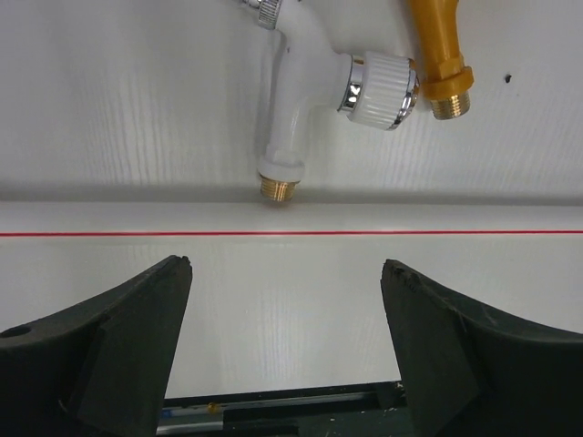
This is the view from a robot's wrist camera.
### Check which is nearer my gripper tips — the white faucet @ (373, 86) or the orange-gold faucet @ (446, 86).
white faucet

